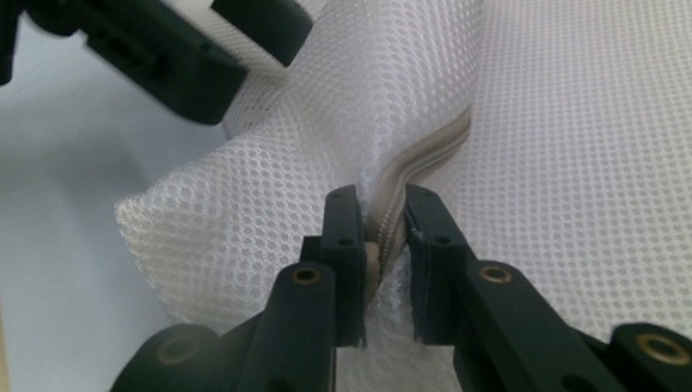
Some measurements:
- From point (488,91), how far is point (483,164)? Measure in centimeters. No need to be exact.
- 5 centimetres
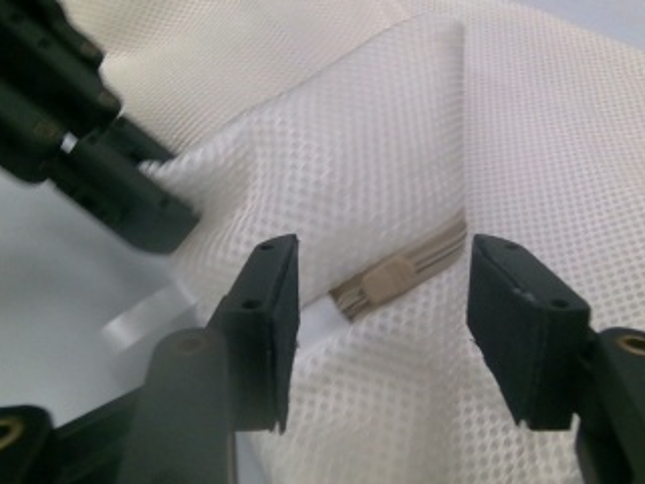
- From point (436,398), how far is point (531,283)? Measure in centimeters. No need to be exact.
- 7 centimetres
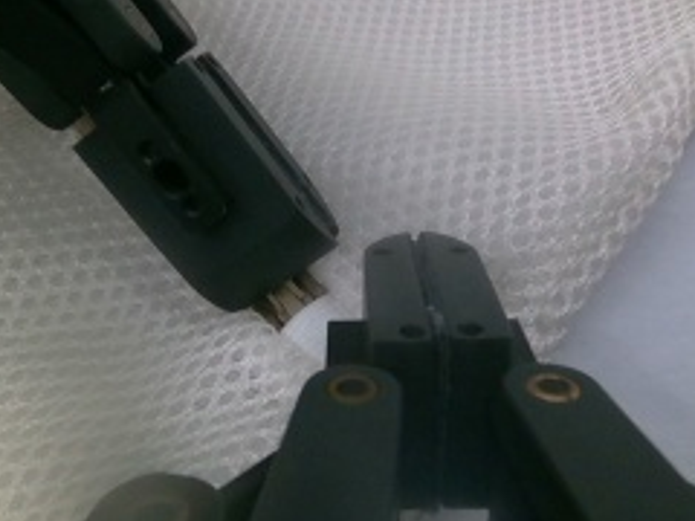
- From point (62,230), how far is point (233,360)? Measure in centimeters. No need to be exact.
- 4 centimetres
